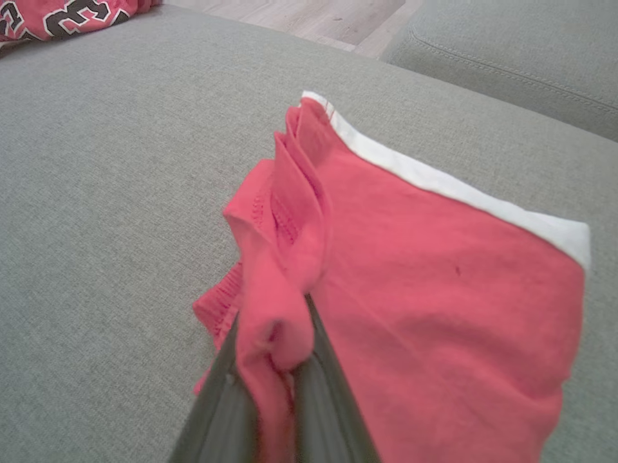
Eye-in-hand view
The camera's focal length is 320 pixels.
the cloth at [440, 289] distance from the spot at [544, 130]	23 cm
lens-to-spot at [394, 267] distance	14 cm
the cloth at [440, 289] camera distance	13 cm
the spot at [89, 342] depth value	15 cm
nearest pick (the spot at [149, 112], the spot at [499, 83])	The spot at [149, 112]
the spot at [6, 364] z-depth	14 cm
the spot at [544, 130] vs the spot at [530, 244] nearer camera	The spot at [530, 244]
